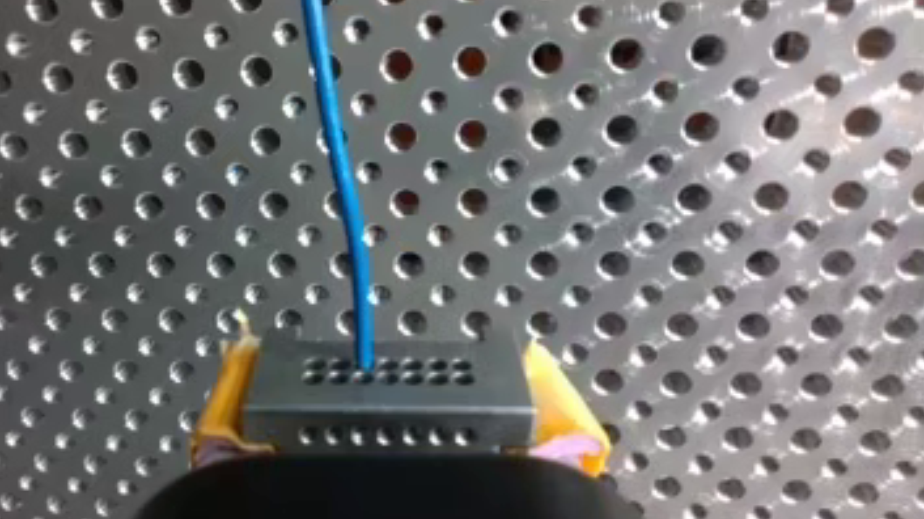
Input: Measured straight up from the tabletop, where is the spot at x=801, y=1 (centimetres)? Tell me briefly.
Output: Relative to the tabletop, the height of the spot at x=801, y=1 is 0.0 centimeters.
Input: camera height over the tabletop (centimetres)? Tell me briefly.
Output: The camera is 21.8 centimeters above the tabletop.
